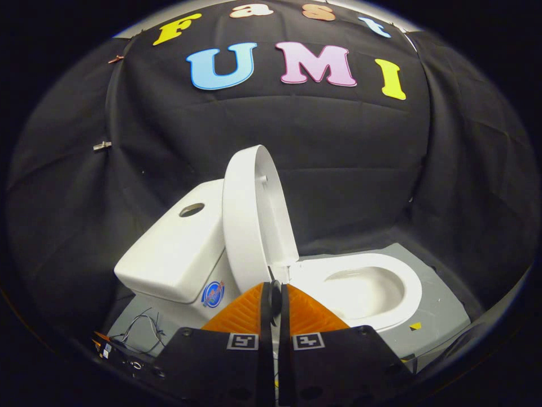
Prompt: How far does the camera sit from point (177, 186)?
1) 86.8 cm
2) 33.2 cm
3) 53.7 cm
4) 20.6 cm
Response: 1

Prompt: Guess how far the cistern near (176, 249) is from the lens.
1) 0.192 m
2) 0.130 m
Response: 1

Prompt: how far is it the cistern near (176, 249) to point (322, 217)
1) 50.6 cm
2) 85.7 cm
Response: 2

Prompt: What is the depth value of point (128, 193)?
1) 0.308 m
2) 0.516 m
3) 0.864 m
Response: 3

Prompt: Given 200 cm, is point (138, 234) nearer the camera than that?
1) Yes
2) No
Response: 1

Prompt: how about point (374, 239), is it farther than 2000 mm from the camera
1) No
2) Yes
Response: 1

